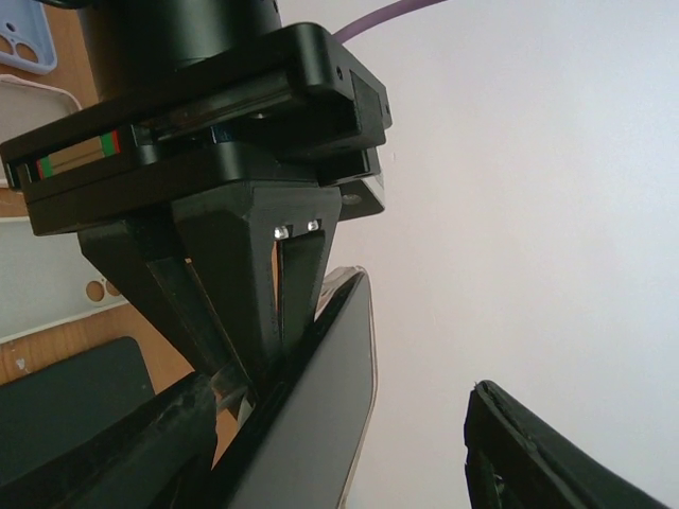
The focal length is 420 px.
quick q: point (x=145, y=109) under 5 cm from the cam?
nope
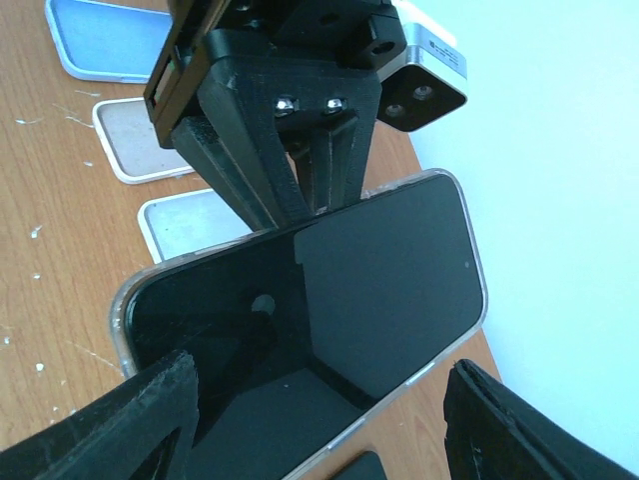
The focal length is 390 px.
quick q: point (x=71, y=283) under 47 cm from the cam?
yep
